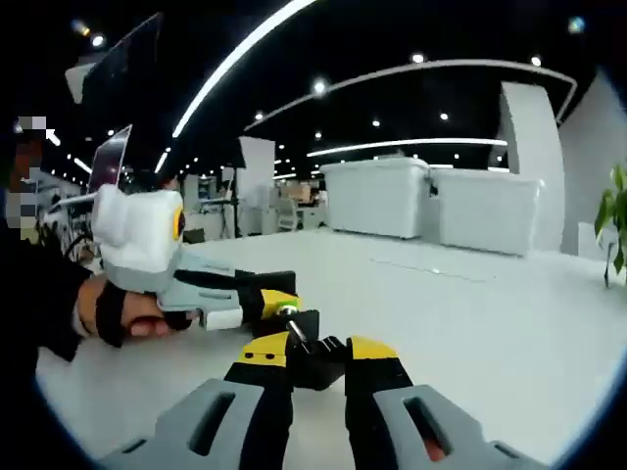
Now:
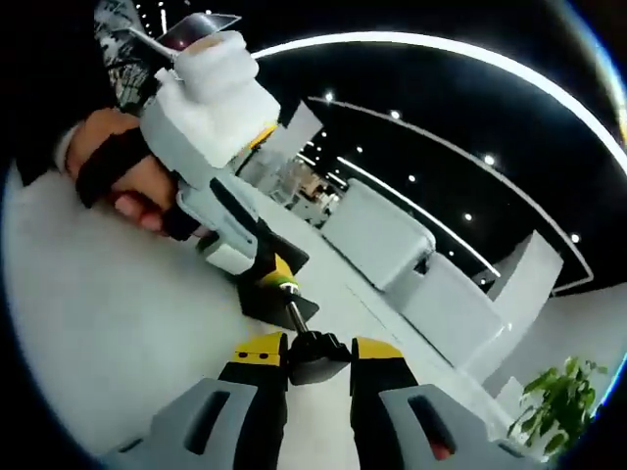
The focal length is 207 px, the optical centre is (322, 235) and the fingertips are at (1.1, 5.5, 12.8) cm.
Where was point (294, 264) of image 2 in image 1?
[286, 286]
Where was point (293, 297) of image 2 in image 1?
[290, 316]
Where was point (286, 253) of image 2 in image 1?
[272, 282]
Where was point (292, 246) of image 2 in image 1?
[272, 274]
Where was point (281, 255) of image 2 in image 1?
[268, 287]
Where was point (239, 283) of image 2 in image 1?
[253, 327]
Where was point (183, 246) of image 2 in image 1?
[192, 329]
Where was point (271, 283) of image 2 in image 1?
[272, 314]
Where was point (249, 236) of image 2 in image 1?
[227, 293]
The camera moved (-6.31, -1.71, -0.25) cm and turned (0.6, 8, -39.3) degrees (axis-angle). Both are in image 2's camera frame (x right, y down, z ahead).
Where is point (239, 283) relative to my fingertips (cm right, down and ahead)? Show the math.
Match in image 1: (253, 327)
Lens distortion: too large to triangulate
Depth ≈ 16.2 cm
Right of the camera ≈ -7.0 cm
Down from the camera ≈ 4.1 cm
From the fingertips = (right, down, depth) - fingertips = (-7.0, 4.1, 16.2) - (1.1, 5.5, 12.8) = (-8.1, -1.4, 3.4) cm
If I closed now, would that point be between the fingertips? no
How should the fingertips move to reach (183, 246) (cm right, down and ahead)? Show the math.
Match in image 1: (192, 329)
Lens distortion: too large to triangulate
Depth ≈ 14.5 cm
Right of the camera ≈ -11.6 cm
Down from the camera ≈ 0.9 cm
From the fingertips = (right, down, depth) - fingertips = (-11.6, 0.9, 14.5) - (1.1, 5.5, 12.8) = (-12.7, -4.6, 1.7) cm
If I closed now, would that point be between the fingertips? no
